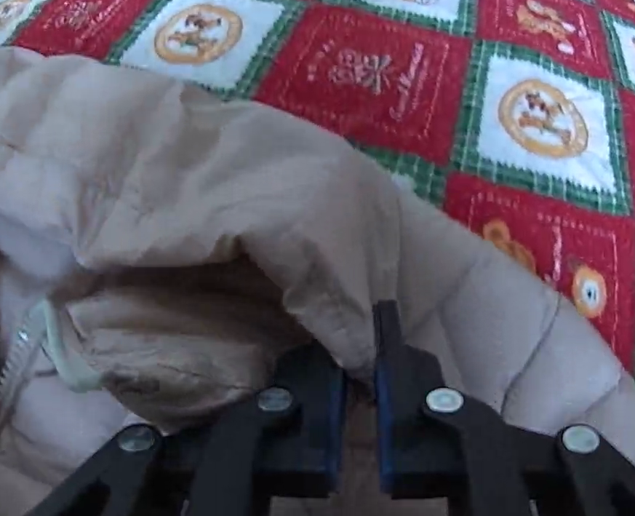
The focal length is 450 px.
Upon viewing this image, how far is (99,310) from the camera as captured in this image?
112mm

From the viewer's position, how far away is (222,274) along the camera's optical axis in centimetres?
11.5

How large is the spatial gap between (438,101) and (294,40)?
0.265 ft

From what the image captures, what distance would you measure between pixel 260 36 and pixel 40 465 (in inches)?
8.65

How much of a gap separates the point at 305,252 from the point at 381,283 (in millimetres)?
30

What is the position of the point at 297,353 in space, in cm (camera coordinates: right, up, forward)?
(-0.5, -2.2, 10.2)

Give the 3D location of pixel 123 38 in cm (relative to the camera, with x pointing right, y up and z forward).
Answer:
(-11.2, 11.8, 21.1)

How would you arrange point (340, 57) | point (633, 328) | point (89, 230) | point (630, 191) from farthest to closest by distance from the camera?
1. point (340, 57)
2. point (630, 191)
3. point (633, 328)
4. point (89, 230)

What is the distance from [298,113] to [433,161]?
2.49 inches

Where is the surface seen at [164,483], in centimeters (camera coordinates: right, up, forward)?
(-2.8, -4.1, 7.0)

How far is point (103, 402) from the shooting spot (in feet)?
0.42

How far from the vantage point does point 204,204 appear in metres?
0.11

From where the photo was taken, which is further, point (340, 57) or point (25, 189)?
point (340, 57)

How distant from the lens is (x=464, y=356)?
0.407 feet

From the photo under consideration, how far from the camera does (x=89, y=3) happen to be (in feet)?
0.74

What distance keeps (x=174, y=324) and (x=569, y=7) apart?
0.992ft

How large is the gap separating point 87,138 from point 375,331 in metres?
0.10

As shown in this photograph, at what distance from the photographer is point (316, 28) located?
0.21 meters

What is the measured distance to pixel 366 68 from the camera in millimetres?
202

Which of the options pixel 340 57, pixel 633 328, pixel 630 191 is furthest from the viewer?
pixel 340 57

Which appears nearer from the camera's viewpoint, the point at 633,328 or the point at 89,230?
the point at 89,230

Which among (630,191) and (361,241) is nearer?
(361,241)

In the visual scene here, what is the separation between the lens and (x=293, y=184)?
0.360 feet
